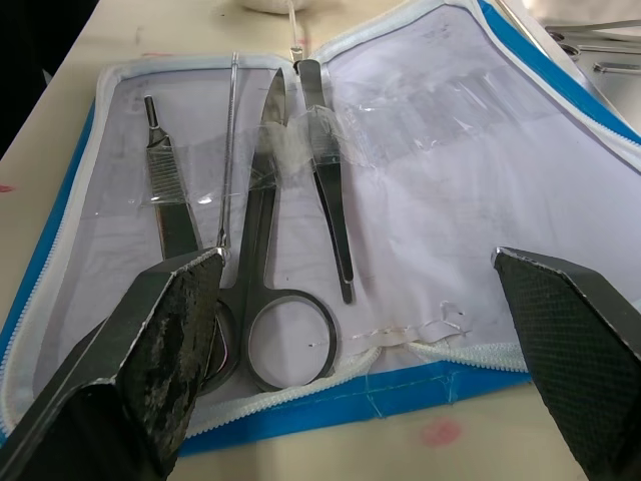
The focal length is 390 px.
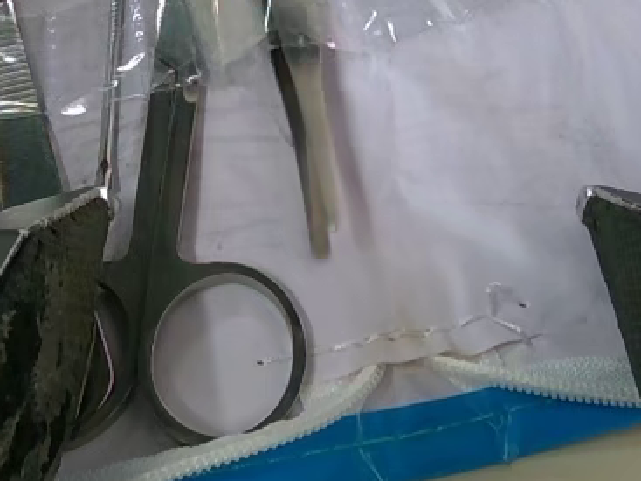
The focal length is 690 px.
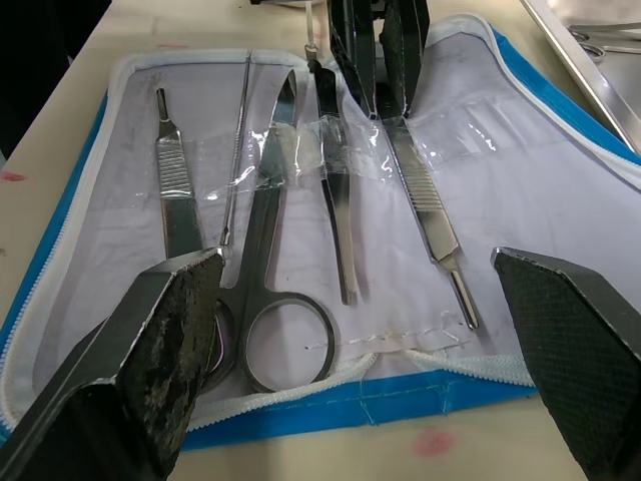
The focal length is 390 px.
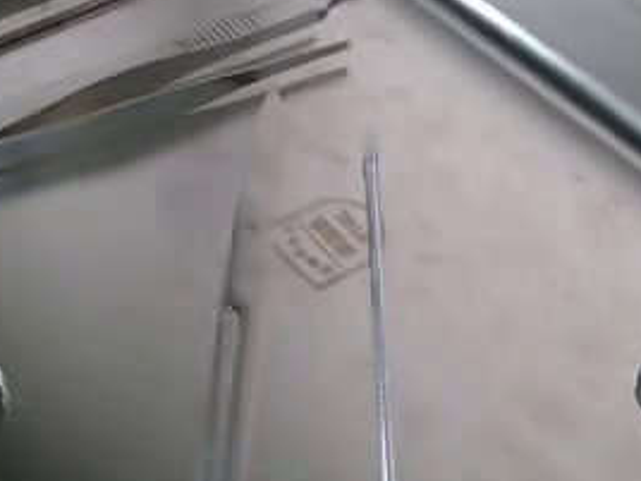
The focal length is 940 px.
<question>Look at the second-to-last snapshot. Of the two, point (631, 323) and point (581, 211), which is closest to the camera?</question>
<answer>point (631, 323)</answer>
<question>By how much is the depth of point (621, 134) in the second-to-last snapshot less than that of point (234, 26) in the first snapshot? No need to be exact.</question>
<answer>7 cm</answer>
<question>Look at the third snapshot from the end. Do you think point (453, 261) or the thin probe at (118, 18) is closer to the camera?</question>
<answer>point (453, 261)</answer>
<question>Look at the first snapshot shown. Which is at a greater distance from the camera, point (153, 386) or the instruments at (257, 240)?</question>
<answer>the instruments at (257, 240)</answer>
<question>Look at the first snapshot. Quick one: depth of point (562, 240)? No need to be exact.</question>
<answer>about 10 cm</answer>
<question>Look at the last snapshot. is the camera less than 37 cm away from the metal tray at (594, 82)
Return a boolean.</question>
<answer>true</answer>
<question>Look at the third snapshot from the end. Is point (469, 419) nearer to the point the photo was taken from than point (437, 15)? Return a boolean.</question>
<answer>true</answer>
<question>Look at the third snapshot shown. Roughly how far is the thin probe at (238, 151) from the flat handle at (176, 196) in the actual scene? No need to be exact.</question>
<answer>about 3 cm</answer>
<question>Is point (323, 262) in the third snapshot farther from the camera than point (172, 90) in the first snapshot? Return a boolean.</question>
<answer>false</answer>
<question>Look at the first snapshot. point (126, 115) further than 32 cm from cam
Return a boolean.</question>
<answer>false</answer>
